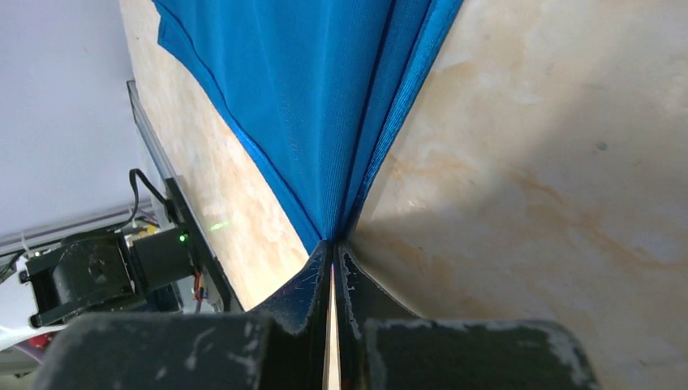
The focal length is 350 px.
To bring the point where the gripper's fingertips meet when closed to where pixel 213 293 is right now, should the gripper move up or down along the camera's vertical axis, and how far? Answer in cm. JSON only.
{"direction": "down", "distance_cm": 9.0}

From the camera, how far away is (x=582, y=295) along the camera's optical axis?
2.91 inches

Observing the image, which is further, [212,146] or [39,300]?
[39,300]

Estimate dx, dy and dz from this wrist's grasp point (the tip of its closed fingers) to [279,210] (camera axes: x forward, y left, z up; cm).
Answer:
(5.0, 3.3, 1.3)

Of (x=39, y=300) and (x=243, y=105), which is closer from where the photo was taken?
(x=243, y=105)

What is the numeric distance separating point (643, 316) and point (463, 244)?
0.132ft

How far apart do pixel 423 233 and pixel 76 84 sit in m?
0.61

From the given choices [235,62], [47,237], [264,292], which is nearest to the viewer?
[235,62]

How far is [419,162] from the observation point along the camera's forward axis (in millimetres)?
101

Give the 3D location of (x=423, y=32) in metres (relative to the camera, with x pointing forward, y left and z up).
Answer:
(0.086, -0.019, 0.041)

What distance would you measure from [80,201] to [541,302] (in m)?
0.78

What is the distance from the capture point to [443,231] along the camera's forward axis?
0.10 metres

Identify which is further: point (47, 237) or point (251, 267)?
point (47, 237)

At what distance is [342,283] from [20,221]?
0.76m

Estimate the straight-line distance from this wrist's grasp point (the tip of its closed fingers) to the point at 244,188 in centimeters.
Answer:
11.3

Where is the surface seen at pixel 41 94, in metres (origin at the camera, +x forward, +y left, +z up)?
(0.496, 0.433, 0.147)

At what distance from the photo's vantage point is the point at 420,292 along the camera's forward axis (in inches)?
4.63

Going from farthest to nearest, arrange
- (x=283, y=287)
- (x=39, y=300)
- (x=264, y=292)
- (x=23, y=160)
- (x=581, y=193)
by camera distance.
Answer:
(x=23, y=160) > (x=39, y=300) > (x=264, y=292) > (x=283, y=287) > (x=581, y=193)

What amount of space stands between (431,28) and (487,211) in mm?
47

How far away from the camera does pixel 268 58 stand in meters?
0.15

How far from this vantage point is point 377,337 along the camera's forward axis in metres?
0.03

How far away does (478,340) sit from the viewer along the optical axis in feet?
0.11

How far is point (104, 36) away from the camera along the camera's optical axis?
1.606 ft

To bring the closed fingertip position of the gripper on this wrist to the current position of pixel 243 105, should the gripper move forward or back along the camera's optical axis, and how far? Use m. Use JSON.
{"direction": "forward", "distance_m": 0.038}

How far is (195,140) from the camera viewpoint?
31.2 cm

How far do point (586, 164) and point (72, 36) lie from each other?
61.3 centimetres

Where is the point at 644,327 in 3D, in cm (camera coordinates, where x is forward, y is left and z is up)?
(6.6, -5.7, -2.5)
